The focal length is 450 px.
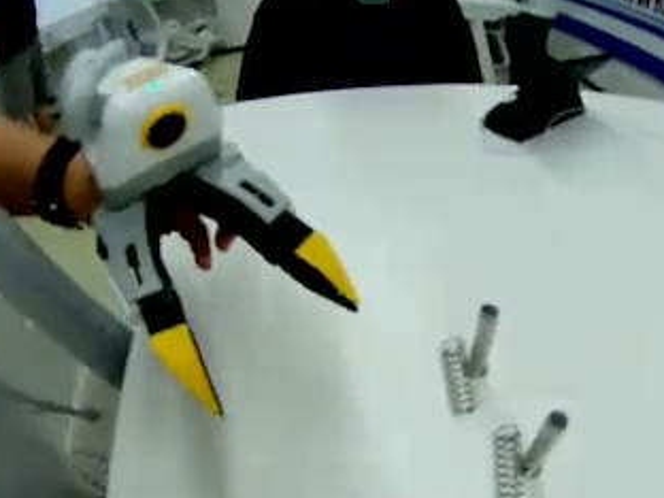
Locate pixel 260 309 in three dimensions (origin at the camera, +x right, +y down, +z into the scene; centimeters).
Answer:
(-5.6, 4.5, 34.2)

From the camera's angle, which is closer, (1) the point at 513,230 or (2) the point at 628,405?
(2) the point at 628,405

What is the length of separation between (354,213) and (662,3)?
3021 millimetres

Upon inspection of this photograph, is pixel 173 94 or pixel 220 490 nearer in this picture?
pixel 173 94

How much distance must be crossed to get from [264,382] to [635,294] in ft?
1.008

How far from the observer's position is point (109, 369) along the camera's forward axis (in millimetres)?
319

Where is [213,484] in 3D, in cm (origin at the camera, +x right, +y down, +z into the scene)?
(-7.6, 13.4, 23.3)

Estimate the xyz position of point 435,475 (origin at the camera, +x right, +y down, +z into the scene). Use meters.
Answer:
(0.055, 0.127, 0.223)

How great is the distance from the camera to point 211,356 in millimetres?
311

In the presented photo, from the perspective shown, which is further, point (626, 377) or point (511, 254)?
point (511, 254)

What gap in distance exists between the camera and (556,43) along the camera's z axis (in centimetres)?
353.4

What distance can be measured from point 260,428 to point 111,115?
197 mm

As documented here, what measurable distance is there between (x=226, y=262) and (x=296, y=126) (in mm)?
296

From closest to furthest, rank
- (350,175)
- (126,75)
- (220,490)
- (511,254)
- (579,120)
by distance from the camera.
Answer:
(126,75) < (220,490) < (511,254) < (350,175) < (579,120)

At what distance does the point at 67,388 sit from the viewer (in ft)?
4.359

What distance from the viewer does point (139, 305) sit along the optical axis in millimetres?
214

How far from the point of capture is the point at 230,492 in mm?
228

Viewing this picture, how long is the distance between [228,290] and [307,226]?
0.452 feet

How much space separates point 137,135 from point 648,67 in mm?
3258

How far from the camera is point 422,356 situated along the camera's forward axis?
11.51 inches

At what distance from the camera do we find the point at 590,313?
0.304 metres

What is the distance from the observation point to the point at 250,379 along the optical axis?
29.1 cm

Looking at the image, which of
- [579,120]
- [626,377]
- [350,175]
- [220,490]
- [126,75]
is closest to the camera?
[126,75]
